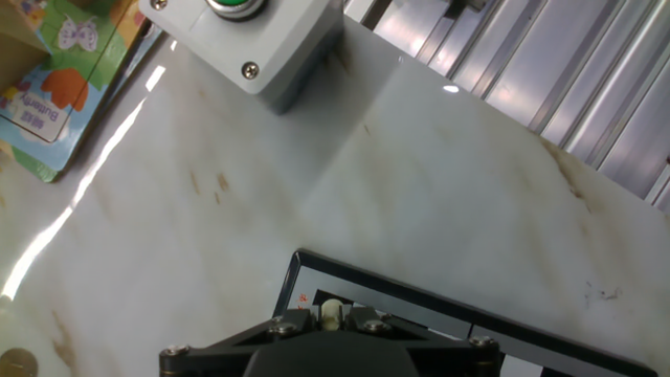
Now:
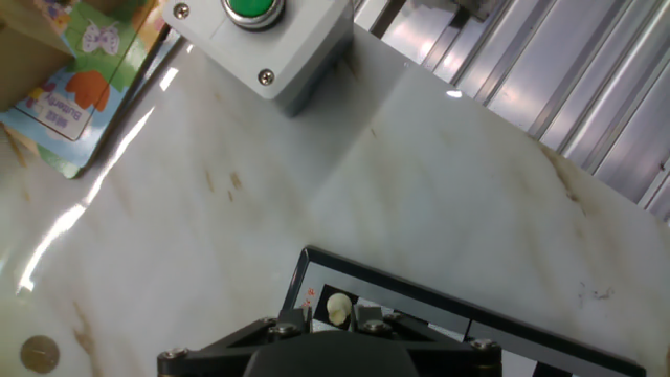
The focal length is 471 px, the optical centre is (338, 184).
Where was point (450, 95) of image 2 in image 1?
[447, 90]
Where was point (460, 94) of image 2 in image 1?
[456, 89]
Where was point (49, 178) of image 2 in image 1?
[26, 182]
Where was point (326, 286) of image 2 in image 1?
[319, 291]
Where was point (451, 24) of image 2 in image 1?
[446, 15]
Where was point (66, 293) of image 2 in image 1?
[46, 303]
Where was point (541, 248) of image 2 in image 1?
[544, 248]
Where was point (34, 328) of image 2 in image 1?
[11, 340]
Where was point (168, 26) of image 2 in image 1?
[148, 20]
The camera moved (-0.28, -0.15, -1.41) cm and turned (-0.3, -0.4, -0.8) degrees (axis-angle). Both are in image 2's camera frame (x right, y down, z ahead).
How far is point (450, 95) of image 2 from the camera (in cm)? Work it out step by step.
In image 1: (447, 90)
Lens distortion: small
Corrected for the turn = (447, 90) rotated by (0.3, 0.4, 0.8) degrees = (452, 89)
Shift in y = 89 - 95 = -6 px, too small to triangulate
Estimated depth ≈ 30.0 cm
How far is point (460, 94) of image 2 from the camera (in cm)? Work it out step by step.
In image 1: (456, 89)
Lens distortion: small
Corrected for the turn = (456, 89) rotated by (0.3, 0.4, 0.8) degrees = (461, 88)
Shift in y = 88 - 94 = -6 px, too small to triangulate
Estimated depth ≈ 30.0 cm
